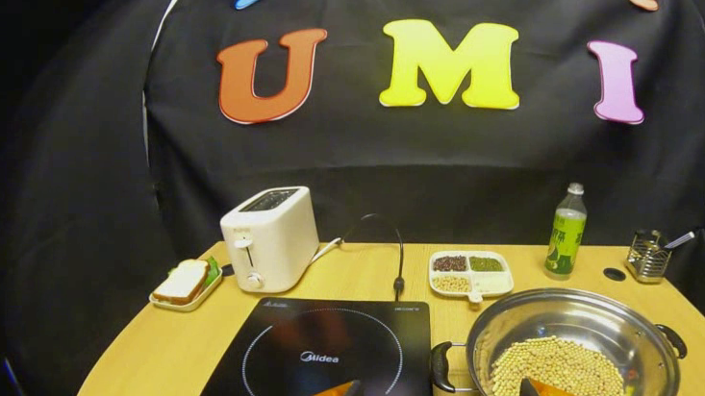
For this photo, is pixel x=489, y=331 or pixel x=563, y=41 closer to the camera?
pixel x=489, y=331
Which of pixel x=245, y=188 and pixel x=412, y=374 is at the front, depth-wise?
pixel x=412, y=374
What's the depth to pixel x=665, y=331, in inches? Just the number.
9.2
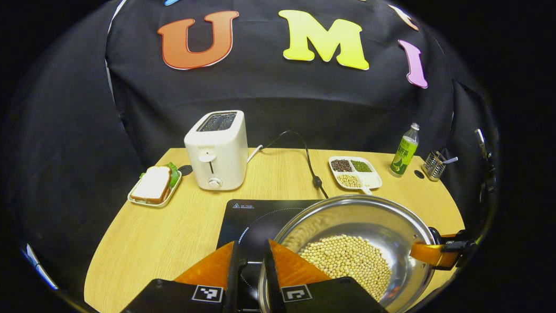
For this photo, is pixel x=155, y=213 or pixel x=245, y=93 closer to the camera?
pixel x=155, y=213
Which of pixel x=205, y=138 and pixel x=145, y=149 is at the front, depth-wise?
pixel x=205, y=138
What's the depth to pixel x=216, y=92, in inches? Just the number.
20.4
